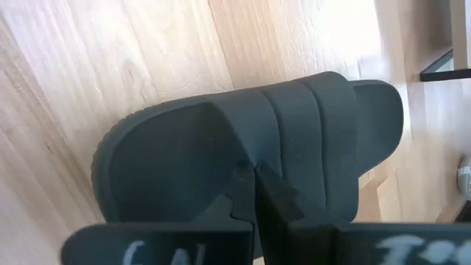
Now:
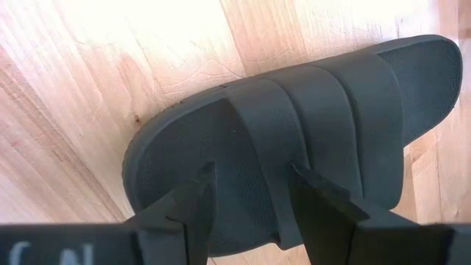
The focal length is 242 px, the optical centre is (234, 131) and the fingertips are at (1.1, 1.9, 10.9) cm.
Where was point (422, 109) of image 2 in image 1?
[378, 139]
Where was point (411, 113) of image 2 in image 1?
[370, 141]
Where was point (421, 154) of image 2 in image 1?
[384, 179]
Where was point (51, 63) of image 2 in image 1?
[58, 59]
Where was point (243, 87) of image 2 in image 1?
[227, 93]
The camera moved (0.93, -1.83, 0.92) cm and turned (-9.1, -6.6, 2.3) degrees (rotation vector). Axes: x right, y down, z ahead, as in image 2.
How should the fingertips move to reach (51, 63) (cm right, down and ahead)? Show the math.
Same point in image 1: (58, 59)
Lens distortion: small
Without the rotation = (58, 59) rotated by (9.1, 6.6, -2.3) degrees = (86, 29)
Parallax in x = 86 − 51 = 35 px
Pixels from centre = 86 − 234 = -148 px
Depth = (focal length × move right − pixels from centre × move ahead) / parallax = (242 × 0.93 − (-148) × 0.92) / 35 = (225.06 − (-136.16)) / 35 = 361.22 / 35 = 10.3 cm
Right of the camera = (x − centre x) × depth / focal length = (51 − 234) × 10.3 / 242 = -7.8 cm
Down from the camera = (y − centre y) × depth / focal length = (63 − 131) × 10.3 / 242 = -2.9 cm
From the fingertips = (right, down, depth) − fingertips = (-7.8, -2.9, 10.3) − (1.1, 1.9, 10.9) = (-8.9, -4.8, -0.6) cm
Would the fingertips close on that exact spot? no
